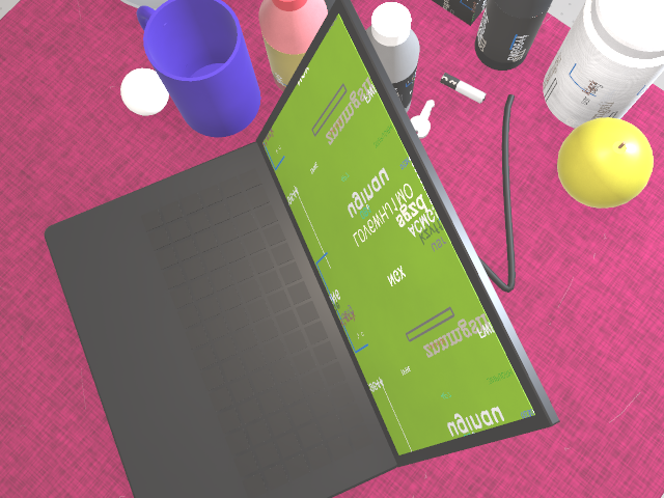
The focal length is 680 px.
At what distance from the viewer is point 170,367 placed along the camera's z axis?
583mm

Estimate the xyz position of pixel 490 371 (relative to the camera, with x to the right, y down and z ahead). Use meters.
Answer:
(0.101, 0.078, 0.431)

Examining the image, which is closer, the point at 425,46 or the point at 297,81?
the point at 297,81

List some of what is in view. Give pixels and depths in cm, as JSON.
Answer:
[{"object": "key", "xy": [422, 120], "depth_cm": 63.6}, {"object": "mug", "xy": [199, 52], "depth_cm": 63.3}, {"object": "laptop", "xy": [296, 303], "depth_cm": 59.1}]

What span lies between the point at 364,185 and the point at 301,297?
0.456 feet

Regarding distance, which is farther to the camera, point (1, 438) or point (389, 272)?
point (1, 438)

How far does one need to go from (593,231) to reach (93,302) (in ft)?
1.471

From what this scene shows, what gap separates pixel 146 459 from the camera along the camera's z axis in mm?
566

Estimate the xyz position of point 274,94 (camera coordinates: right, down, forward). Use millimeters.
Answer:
(-55, -147, 652)

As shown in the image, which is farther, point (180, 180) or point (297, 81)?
point (180, 180)

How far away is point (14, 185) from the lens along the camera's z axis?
640 mm

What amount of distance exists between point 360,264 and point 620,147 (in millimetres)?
234

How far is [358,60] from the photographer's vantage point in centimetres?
46.7

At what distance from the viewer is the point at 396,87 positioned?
22.52 inches

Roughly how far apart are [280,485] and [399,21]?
0.379 meters

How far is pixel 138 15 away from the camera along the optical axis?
22.87 inches

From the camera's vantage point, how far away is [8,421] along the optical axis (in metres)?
0.590

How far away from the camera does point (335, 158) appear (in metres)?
0.522
